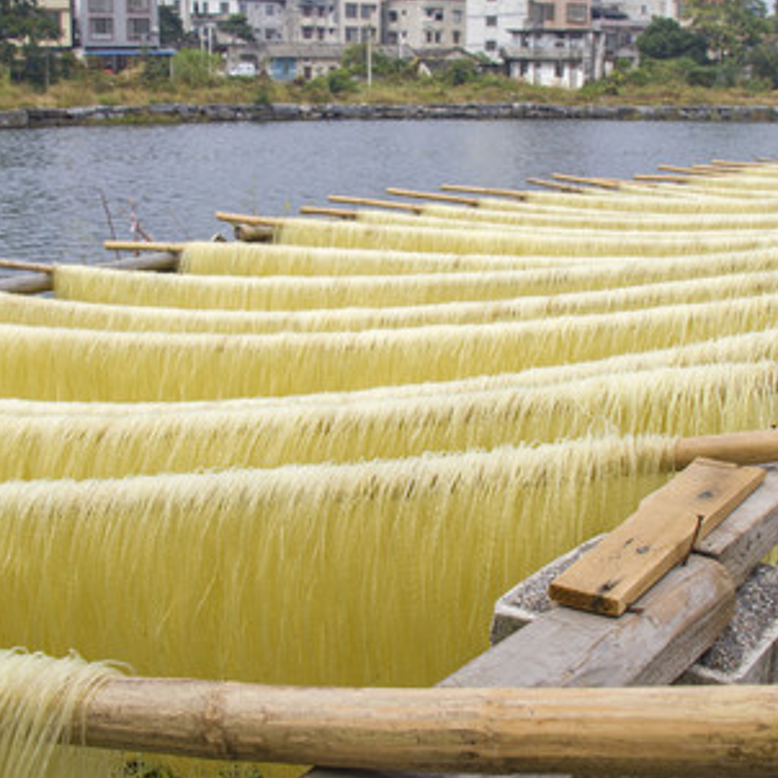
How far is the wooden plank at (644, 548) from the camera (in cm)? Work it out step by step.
Endpoints: (572, 610), (738, 466)
Physical size ≈ 34.2 cm
Size in pixels = √((738 − 572)² + (610 − 466)²) = 220 px
Focal length ≈ 1050 px
Distance from the camera = focal length × physical size ÷ size in pixels = 1050 × 34.2 ÷ 220 = 163.2 cm
